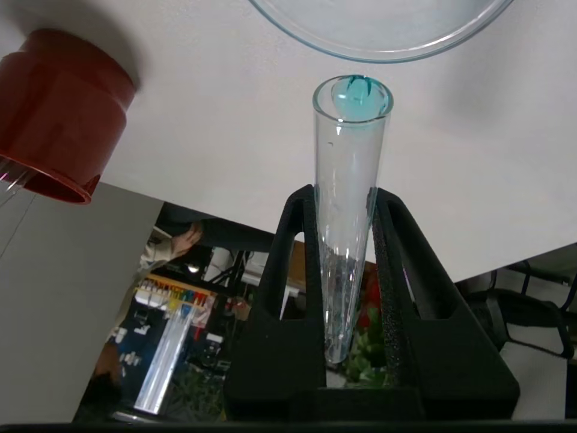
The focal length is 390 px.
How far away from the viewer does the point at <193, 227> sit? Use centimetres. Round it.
143 centimetres.
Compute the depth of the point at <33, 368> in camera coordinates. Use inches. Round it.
26 inches.
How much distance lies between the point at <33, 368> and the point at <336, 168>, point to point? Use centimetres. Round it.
76 centimetres.
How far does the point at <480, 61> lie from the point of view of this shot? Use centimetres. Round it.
17 centimetres.
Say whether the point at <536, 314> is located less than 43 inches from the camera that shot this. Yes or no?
No.
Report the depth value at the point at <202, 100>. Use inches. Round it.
11 inches.
